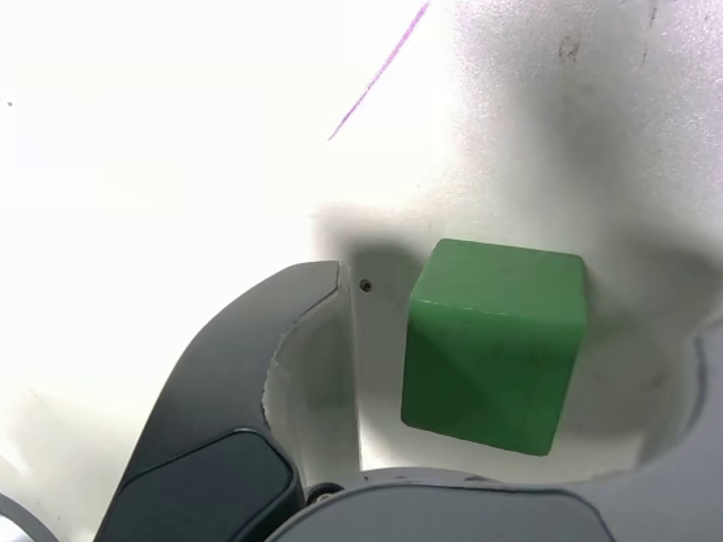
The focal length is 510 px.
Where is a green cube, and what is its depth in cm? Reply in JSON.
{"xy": [498, 320], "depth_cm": 11.7}
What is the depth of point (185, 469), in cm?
7.1
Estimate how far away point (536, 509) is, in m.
0.06
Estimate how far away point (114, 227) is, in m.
0.20
